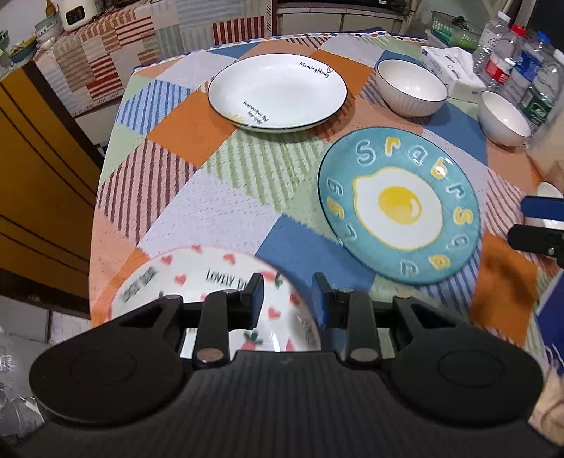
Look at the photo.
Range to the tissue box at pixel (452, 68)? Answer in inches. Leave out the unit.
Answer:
14.4
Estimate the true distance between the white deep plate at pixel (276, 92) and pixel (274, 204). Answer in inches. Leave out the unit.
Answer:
8.1
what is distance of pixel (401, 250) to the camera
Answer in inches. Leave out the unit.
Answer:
10.1
